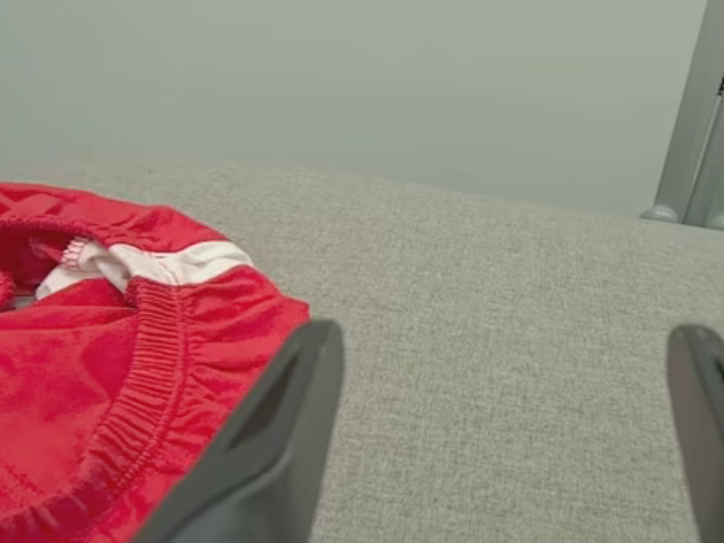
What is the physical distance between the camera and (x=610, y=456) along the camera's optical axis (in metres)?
0.25

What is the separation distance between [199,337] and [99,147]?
0.59 meters

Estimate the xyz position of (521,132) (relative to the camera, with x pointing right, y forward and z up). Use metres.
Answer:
(0.151, 0.732, 0.131)

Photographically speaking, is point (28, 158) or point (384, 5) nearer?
point (384, 5)

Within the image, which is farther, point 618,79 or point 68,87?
point 68,87

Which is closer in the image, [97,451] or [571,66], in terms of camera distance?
[97,451]

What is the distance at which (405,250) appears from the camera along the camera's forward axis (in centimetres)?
37.0

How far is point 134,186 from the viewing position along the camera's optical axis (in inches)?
17.14

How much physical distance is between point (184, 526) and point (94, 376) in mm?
207

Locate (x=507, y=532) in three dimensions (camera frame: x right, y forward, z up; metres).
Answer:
(0.043, 0.227, -0.078)

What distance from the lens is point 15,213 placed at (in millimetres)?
347

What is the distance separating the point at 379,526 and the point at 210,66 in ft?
1.99

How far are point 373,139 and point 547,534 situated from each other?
22.72 inches

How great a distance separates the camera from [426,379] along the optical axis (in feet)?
0.94

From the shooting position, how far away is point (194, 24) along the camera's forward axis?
29.26 inches

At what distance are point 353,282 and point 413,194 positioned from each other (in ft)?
0.38

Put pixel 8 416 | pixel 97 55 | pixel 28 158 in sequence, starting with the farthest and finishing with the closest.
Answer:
pixel 28 158 → pixel 97 55 → pixel 8 416

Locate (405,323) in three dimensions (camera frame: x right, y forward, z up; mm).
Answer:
(18, 317, -21)

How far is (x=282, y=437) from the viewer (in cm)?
8.5

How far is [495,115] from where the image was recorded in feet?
2.39

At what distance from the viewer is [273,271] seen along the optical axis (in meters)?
0.35

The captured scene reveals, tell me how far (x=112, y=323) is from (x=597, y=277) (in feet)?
0.68

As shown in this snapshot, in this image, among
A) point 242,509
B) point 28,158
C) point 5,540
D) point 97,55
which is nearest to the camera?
point 242,509
